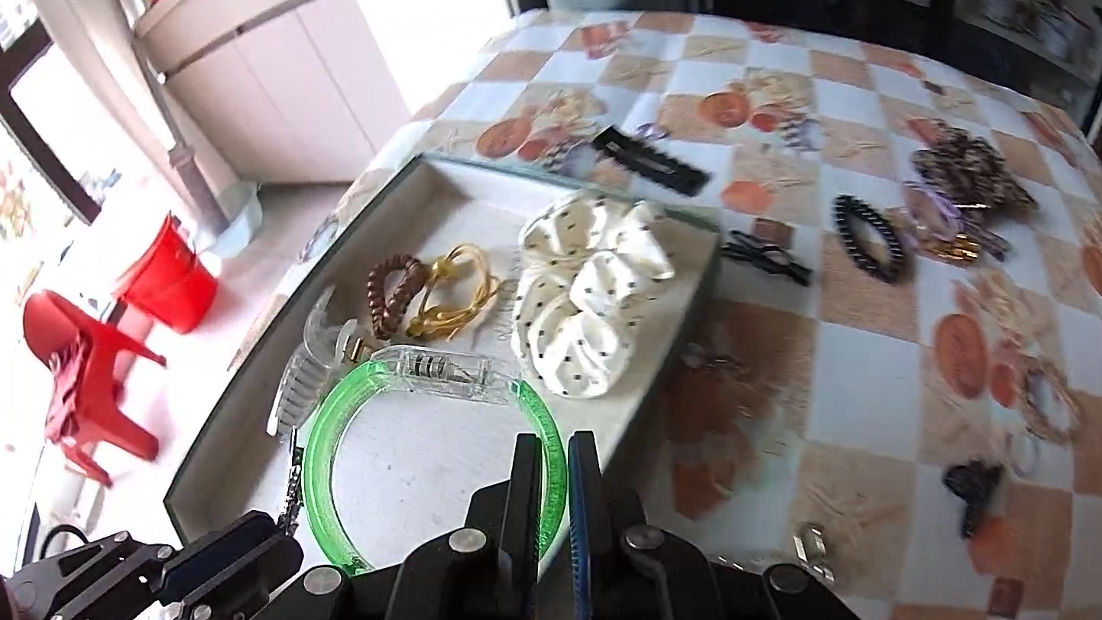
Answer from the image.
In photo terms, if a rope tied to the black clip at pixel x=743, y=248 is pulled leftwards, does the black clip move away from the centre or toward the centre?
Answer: toward the centre
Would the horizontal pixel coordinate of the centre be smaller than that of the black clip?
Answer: yes
